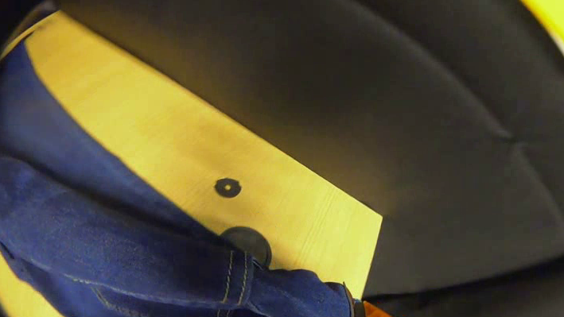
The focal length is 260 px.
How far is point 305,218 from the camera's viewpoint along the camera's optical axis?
26.4cm

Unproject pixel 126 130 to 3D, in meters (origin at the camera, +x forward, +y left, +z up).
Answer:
(0.253, 0.180, 0.041)

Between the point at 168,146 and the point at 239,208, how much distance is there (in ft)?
0.36

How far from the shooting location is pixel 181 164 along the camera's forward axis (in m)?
0.25

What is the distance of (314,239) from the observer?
249 millimetres

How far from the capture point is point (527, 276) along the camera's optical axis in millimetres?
198

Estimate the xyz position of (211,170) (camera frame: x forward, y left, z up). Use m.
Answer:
(0.262, 0.074, -0.012)

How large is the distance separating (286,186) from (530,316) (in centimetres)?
42.4

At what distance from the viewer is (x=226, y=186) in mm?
256

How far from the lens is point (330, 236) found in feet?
0.85

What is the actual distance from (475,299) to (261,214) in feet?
1.24

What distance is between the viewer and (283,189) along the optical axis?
0.28 meters

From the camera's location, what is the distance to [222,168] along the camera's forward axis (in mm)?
267

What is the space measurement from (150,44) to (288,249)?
33.6 cm

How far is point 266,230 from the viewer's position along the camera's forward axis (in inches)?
9.36

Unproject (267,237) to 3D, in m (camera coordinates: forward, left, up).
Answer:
(0.233, 0.016, -0.084)
